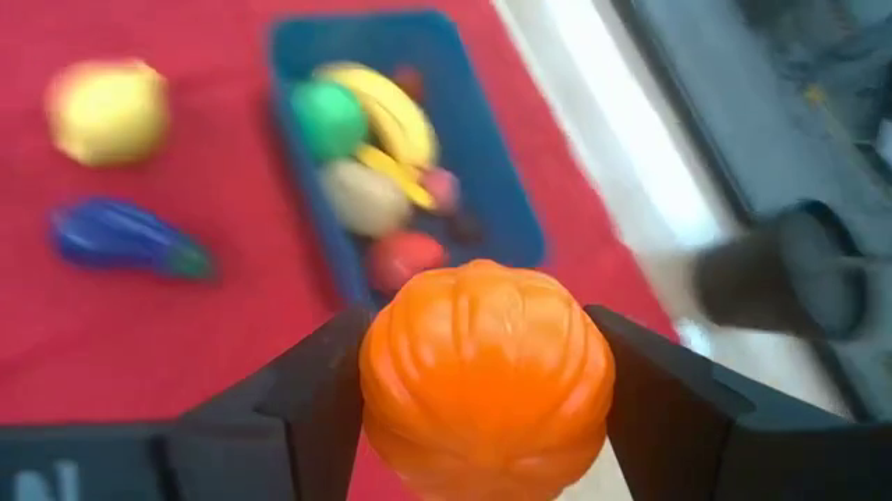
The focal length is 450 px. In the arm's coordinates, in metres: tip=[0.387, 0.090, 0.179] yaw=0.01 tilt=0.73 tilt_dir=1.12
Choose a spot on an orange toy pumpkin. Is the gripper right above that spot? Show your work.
Orange toy pumpkin: at (488, 359)
Spot straight below the gripper: (489, 324)
Offset right in the image ≈ -0.013 m
Offset up in the image ≈ -0.009 m
Image right, in the arm's axes = (cos(yaw), sin(yaw)) = (cos(0.01), sin(0.01)) = (1.000, 0.010)
Image up, in the arm's axes = (-sin(yaw), cos(yaw)) = (-0.010, 1.000)
Move = offset right × image right + offset up × image up = -0.013 × (1.000, 0.010) + (-0.009) × (-0.010, 1.000) = (-0.013, -0.009) m
Goal = tip + move = (0.387, 0.090) + (-0.013, -0.009) = (0.374, 0.081) m
Distance to move = √((-0.013)² + (-0.009)²) = 0.016 m
Lined up (within 0.02 m)? 0.016 < 0.02, so yes
